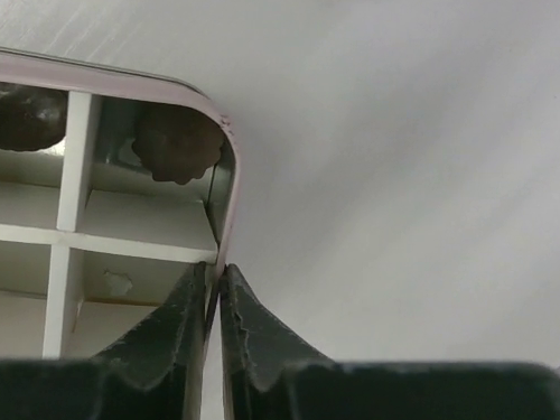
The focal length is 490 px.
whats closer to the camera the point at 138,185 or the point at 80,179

The point at 80,179

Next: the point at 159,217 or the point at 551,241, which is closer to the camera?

The point at 159,217

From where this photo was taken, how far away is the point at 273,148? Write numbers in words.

Nineteen centimetres

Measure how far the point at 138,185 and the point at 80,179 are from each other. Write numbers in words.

Four centimetres

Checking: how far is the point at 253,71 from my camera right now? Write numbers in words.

Eighteen centimetres

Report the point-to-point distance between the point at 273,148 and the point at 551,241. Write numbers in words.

Fourteen centimetres

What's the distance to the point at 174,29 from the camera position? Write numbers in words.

Seventeen centimetres

